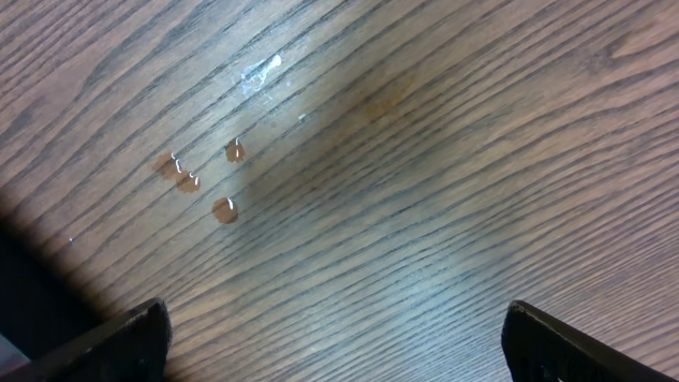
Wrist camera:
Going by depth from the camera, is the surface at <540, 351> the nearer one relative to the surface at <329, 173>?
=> yes
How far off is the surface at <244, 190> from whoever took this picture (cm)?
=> 17.2 centimetres
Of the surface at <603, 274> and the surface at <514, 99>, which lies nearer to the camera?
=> the surface at <514, 99>
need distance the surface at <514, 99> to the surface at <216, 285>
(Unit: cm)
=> 17.9 centimetres
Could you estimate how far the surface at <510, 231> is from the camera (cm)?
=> 18.4 centimetres
